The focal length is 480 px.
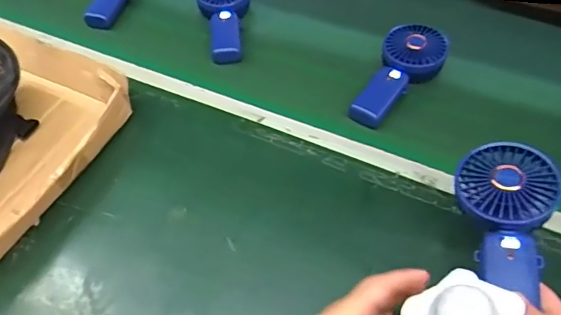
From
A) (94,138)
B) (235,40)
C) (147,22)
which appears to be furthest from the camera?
(147,22)

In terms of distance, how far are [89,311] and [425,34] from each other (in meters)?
0.529

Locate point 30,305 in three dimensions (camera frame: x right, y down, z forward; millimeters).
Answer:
(-254, 151, 483)

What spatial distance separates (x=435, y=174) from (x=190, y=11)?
1.667 feet

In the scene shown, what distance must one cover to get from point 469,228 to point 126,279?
358 mm

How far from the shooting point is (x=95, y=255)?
511 millimetres

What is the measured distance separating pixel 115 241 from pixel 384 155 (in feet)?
1.068

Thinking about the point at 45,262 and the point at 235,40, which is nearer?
the point at 45,262

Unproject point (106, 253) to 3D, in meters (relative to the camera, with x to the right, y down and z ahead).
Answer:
(-0.186, 0.103, 0.510)

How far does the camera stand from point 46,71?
2.179ft

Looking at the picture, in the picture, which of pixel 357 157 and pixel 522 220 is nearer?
pixel 522 220

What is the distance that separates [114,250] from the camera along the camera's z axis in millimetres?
513

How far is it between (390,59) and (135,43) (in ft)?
1.455

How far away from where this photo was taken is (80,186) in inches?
22.20

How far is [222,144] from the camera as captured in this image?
0.577m

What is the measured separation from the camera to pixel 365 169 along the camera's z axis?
0.557 metres

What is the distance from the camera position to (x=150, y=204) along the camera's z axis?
0.544m

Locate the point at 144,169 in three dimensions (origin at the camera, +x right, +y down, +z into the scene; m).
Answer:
(-0.162, 0.014, 0.567)

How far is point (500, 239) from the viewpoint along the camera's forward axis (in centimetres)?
40.4

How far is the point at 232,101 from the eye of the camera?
2.120ft

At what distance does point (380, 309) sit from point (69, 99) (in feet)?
1.646

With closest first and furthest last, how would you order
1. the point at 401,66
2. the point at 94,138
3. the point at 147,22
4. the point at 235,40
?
the point at 94,138 < the point at 401,66 < the point at 235,40 < the point at 147,22

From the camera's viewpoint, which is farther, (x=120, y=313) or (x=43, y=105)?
(x=43, y=105)
